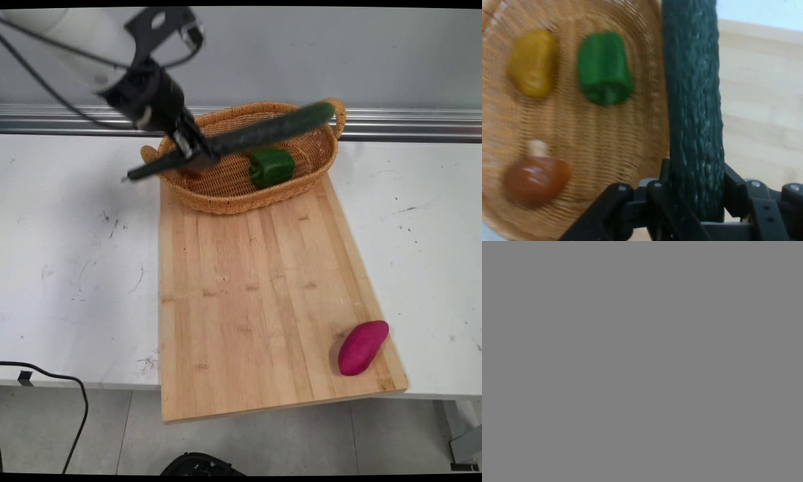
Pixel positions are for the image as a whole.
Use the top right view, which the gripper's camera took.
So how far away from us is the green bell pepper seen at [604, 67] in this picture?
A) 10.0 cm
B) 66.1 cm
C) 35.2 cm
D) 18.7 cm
C
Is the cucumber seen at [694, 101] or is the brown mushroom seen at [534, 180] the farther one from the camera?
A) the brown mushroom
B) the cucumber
A
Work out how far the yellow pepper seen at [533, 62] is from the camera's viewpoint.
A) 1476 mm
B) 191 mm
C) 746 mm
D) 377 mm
D
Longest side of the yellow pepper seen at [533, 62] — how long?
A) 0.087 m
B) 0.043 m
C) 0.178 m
A
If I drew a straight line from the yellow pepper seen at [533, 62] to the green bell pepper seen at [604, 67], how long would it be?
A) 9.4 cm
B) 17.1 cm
A
